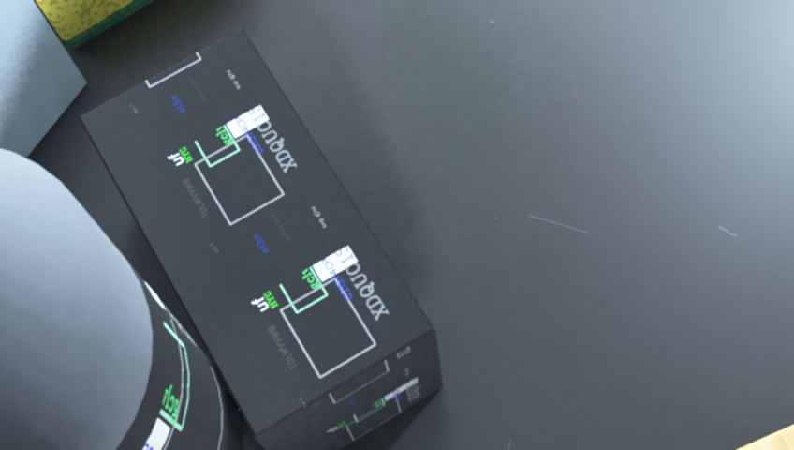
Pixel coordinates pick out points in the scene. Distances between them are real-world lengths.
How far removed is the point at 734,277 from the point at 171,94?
0.206m

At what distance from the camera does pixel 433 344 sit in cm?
36.5

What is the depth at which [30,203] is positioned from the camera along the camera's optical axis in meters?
0.231

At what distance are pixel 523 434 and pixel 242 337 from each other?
0.367ft

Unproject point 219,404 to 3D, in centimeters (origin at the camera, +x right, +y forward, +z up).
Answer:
(-5.1, 34.3, -5.2)

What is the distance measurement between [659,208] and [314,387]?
0.159 meters

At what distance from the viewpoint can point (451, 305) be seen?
1.406 ft

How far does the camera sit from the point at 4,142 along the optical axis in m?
0.443

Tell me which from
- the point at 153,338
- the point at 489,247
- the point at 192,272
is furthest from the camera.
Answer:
the point at 489,247

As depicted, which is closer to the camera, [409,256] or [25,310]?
[25,310]

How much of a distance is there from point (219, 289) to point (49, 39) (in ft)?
0.445

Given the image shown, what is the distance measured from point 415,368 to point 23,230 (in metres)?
0.177

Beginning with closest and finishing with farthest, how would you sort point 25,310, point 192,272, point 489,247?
point 25,310 < point 192,272 < point 489,247

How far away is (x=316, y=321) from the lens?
1.165ft

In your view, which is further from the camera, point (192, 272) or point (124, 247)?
point (124, 247)

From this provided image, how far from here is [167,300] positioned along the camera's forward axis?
0.437 m

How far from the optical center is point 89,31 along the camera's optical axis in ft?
1.557

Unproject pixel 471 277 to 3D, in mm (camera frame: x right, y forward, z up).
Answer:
(27, 432, -19)

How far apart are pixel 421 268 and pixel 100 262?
205 mm

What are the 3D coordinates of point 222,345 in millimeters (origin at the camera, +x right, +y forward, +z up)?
(-52, 354, -36)

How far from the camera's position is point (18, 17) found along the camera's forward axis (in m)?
0.413

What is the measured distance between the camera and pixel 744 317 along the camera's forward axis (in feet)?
1.376

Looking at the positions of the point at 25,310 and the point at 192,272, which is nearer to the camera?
the point at 25,310
